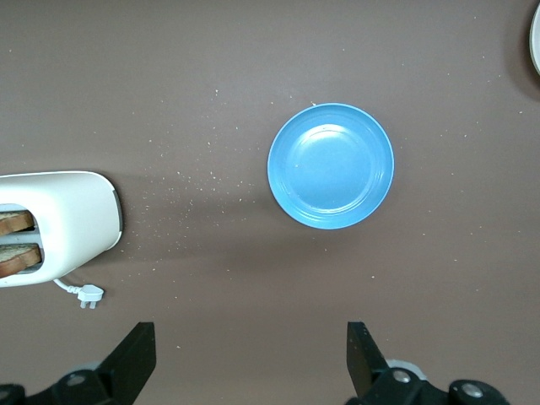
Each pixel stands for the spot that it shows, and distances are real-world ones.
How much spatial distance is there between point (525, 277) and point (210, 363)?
59.6 centimetres

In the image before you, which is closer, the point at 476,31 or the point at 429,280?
the point at 476,31

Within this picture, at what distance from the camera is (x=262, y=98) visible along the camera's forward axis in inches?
20.33

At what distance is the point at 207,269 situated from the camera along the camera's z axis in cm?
57.5

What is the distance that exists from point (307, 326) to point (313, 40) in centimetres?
48.6

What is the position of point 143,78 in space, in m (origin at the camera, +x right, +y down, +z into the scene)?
(-0.204, -0.201, 0.509)

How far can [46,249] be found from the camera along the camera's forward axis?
0.39 meters

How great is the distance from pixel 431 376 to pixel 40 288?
746 mm

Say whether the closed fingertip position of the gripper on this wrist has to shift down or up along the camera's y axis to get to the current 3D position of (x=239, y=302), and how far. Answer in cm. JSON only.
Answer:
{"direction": "down", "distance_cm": 11.2}

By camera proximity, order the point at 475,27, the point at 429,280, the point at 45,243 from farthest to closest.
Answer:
1. the point at 429,280
2. the point at 475,27
3. the point at 45,243

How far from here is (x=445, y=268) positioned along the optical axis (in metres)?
0.58

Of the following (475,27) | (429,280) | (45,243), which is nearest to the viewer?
(45,243)

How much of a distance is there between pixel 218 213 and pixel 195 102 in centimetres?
18.3

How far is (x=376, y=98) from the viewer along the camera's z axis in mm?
518

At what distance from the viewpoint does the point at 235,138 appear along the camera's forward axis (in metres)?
0.53

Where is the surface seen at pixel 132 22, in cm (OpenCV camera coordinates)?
(-21.5, -27.9, 49.3)

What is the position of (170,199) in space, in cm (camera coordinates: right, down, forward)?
(-17.3, -1.1, 54.9)

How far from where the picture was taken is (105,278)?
1.896ft

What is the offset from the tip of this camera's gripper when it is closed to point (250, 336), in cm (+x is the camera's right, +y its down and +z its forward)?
(-3.2, 17.9, 43.9)

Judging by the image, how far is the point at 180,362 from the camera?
614 mm

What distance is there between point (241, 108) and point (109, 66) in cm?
21.6

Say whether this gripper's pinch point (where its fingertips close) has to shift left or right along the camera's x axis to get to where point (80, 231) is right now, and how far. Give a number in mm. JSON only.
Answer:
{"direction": "left", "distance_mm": 243}

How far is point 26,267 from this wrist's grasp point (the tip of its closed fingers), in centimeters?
35.7

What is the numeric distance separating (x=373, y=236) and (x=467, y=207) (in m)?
0.17

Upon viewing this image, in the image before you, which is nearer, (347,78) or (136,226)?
(347,78)

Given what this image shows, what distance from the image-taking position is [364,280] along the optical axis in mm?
581

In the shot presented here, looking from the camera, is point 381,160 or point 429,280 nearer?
point 381,160
